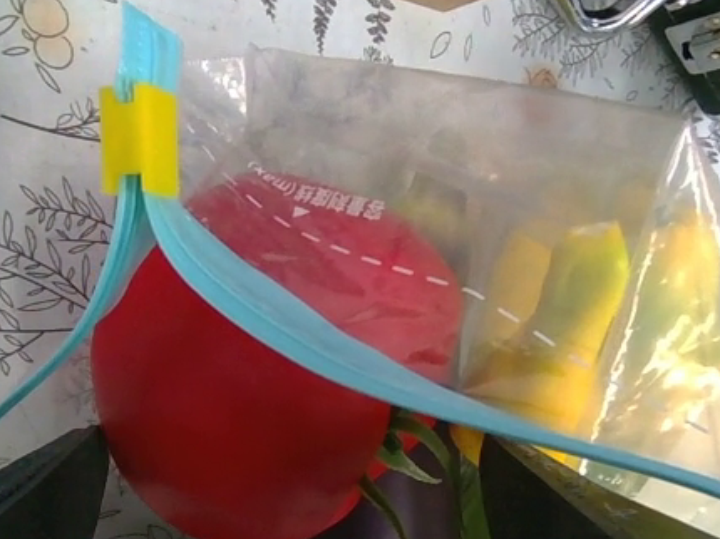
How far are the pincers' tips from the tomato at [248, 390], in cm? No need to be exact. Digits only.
3
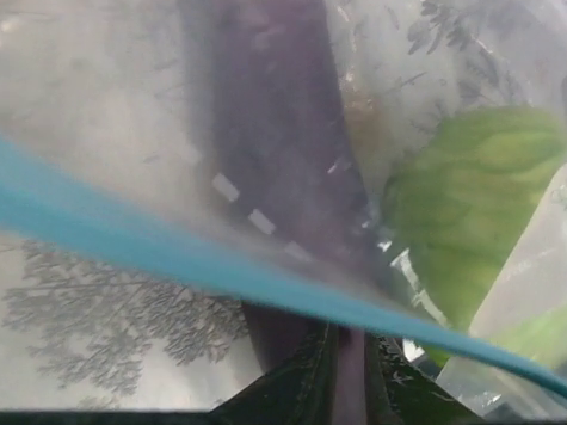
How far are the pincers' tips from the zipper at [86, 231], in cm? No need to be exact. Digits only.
8
